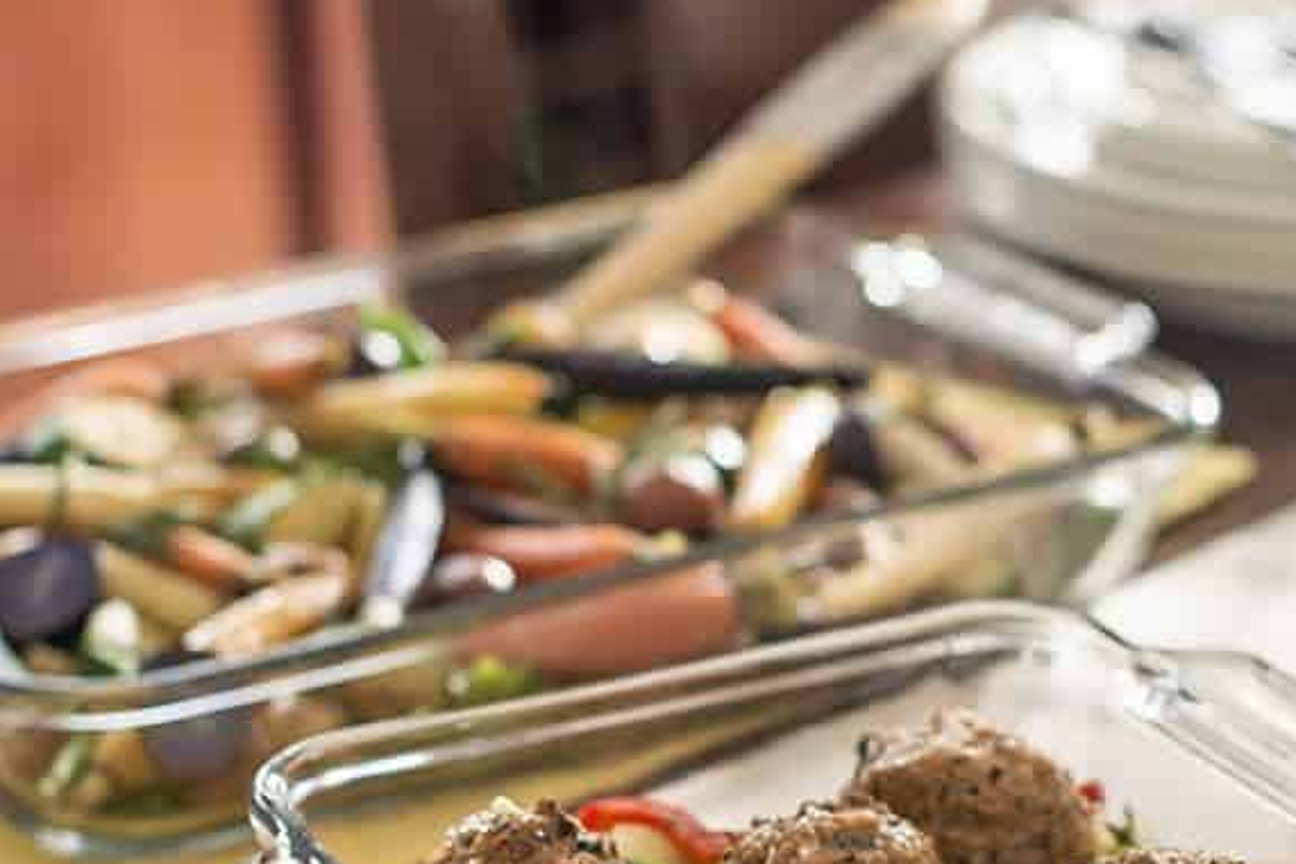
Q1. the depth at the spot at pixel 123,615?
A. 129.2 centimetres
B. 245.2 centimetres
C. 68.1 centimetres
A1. A

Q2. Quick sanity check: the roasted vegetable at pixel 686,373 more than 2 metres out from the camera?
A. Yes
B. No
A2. B

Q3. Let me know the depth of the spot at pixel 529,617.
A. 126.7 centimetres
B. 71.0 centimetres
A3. A

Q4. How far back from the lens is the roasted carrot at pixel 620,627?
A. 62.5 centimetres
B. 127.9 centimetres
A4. B

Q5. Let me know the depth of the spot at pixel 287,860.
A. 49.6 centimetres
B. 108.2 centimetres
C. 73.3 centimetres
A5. B

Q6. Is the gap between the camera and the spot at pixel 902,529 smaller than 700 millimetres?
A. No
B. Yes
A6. A

